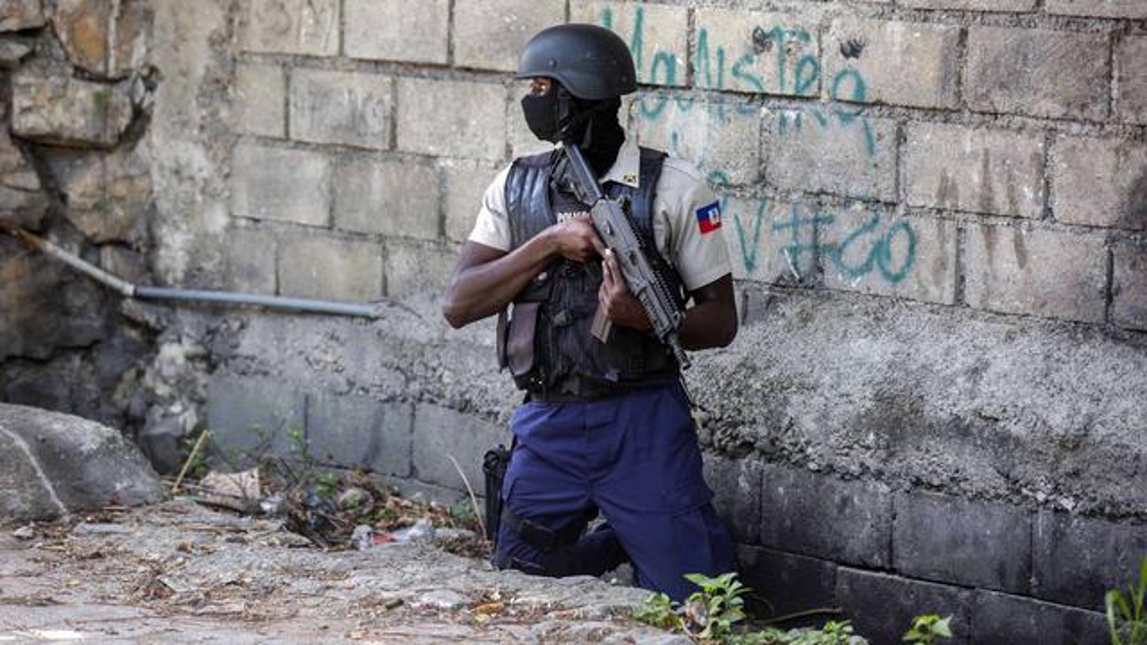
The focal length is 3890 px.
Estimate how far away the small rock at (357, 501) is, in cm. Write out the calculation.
Opposite edges: (336, 500), (374, 500)
True span ≈ 13.8 cm
Span in the image = 374 − 336 = 38 px
Distance = focal length × true span / span in the image = 3890 × 13.8 / 38 = 1412.7 cm
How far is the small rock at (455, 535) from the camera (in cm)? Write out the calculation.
Opposite edges: (434, 535), (475, 533)
True span ≈ 14.1 cm
Span in the image = √((475 − 434)² + (535 − 533)²) = 41 px
Distance = focal length × true span / span in the image = 3890 × 14.1 / 41 = 1337.8 cm
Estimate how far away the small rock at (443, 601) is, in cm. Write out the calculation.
Opposite edges: (415, 596), (468, 603)
True span ≈ 14.1 cm
Span in the image = √((468 − 415)² + (603 − 596)²) = 53 px
Distance = focal length × true span / span in the image = 3890 × 14.1 / 53 = 1034.9 cm
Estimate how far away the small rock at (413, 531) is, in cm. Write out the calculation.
Opposite edges: (392, 534), (433, 533)
True span ≈ 14.1 cm
Span in the image = √((433 − 392)² + (534 − 533)²) = 41 px
Distance = focal length × true span / span in the image = 3890 × 14.1 / 41 = 1337.8 cm
